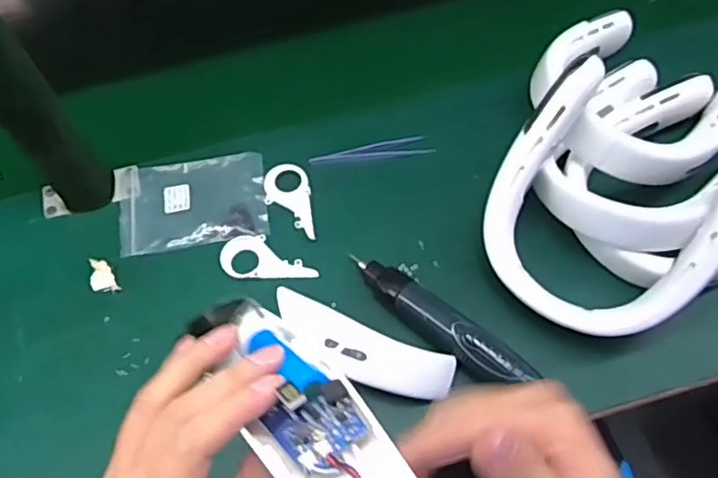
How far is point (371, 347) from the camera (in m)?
0.528
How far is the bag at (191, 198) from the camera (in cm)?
63.8
